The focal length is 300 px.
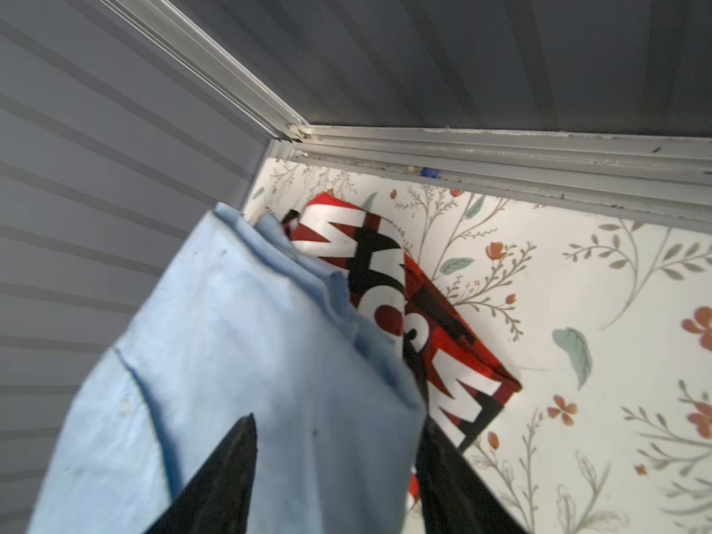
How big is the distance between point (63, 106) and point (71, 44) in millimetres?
58

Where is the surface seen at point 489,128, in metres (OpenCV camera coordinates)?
(0.119, -0.117, 0.277)

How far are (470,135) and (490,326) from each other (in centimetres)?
16.9

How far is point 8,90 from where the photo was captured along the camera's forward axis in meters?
0.26

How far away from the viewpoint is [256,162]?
455mm

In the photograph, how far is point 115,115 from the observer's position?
32.3 centimetres

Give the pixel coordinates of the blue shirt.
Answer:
(224, 345)

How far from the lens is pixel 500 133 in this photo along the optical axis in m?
0.27

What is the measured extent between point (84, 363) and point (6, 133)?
257mm

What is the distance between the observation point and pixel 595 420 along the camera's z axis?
0.16 meters

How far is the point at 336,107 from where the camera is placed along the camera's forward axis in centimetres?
36.2

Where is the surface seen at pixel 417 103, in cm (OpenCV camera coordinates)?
(5.7, -14.4, 28.6)

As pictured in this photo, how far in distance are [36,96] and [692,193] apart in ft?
1.73

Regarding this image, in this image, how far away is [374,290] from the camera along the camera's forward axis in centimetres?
17.2

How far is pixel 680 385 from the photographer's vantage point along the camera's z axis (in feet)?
0.47

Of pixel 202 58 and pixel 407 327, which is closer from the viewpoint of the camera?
pixel 407 327

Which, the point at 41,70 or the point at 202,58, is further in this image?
the point at 202,58

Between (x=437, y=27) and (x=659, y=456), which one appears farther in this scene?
(x=437, y=27)
